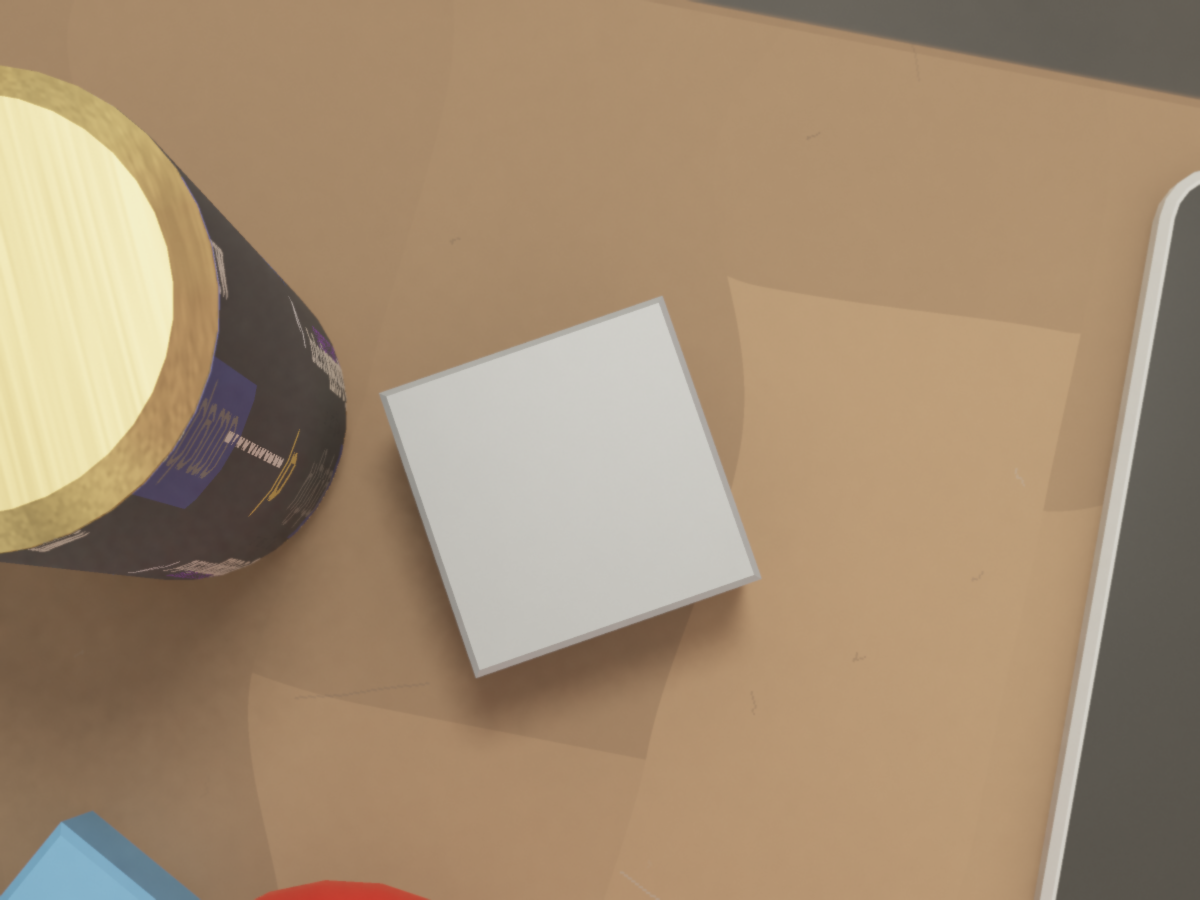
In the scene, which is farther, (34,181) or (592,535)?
(592,535)

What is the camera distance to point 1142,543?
370mm

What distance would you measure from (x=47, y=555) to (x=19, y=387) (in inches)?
1.01

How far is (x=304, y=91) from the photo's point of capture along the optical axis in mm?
384

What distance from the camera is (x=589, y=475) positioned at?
33.6 centimetres

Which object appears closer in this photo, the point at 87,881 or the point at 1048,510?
the point at 87,881

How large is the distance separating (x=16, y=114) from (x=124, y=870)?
145 mm

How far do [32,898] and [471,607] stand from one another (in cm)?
8.2

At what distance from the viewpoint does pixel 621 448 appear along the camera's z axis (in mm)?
336

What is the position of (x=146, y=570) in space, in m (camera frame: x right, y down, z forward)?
(-0.063, 0.017, 0.325)

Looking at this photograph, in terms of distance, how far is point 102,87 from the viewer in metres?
0.384

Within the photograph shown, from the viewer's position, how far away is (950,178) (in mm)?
383

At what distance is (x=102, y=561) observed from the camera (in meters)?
0.290

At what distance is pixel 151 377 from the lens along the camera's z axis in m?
0.246

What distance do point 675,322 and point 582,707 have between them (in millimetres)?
64

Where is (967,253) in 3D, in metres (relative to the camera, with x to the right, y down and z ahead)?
(0.060, -0.032, 0.382)

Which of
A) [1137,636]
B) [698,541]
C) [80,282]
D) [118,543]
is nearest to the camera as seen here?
[80,282]
